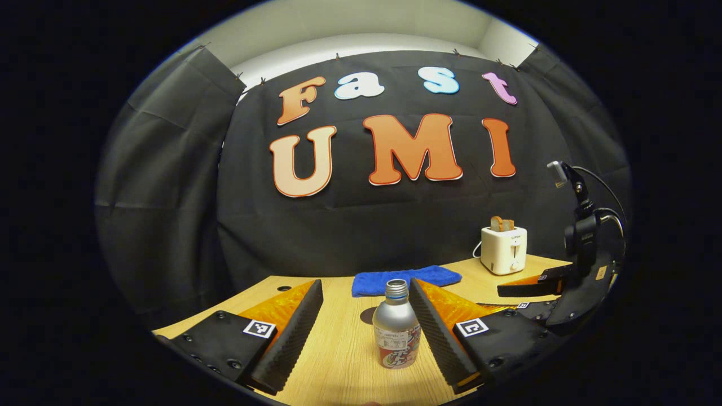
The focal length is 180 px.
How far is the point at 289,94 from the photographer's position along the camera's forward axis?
790 mm

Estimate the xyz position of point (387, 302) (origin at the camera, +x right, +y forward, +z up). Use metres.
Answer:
(0.035, 0.202, -0.143)

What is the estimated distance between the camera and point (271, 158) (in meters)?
0.727

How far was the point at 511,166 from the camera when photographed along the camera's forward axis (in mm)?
545

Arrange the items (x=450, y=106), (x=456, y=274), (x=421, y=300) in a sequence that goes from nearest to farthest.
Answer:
(x=421, y=300) → (x=456, y=274) → (x=450, y=106)

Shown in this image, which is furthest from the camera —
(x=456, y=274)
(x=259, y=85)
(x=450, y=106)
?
(x=259, y=85)

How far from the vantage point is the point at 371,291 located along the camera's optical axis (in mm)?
485

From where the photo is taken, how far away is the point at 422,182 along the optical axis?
626 mm

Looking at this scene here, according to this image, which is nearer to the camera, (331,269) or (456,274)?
(456,274)

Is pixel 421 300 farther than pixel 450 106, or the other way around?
pixel 450 106

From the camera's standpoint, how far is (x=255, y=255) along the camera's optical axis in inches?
27.57

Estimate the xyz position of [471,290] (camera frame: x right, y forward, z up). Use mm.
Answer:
(318, 392, -276)

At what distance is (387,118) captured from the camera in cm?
65.1

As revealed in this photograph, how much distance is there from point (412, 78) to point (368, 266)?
1027 mm

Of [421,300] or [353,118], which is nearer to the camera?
[421,300]

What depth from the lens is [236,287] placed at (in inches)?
26.47

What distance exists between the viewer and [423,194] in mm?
628

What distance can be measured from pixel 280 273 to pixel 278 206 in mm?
342

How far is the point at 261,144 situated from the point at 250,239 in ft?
1.724

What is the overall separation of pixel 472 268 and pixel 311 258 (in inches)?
24.98

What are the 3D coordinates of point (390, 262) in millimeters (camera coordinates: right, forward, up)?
(116, 656, -247)

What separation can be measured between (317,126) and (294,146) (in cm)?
14.2

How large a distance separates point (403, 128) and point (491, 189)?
0.451m
